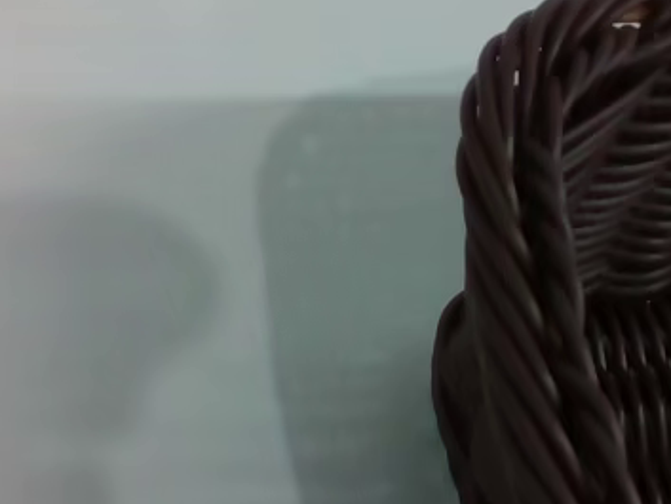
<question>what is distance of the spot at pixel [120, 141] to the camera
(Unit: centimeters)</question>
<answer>approx. 28.4 cm</answer>
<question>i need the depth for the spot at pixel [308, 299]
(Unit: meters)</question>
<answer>approx. 0.283 m</answer>
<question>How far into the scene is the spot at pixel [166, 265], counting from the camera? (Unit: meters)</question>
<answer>approx. 0.275 m</answer>
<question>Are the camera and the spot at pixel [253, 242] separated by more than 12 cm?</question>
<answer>yes</answer>
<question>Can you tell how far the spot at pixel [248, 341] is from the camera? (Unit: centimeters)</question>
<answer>approx. 27.4 cm</answer>
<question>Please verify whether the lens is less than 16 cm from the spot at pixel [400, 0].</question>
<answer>no</answer>
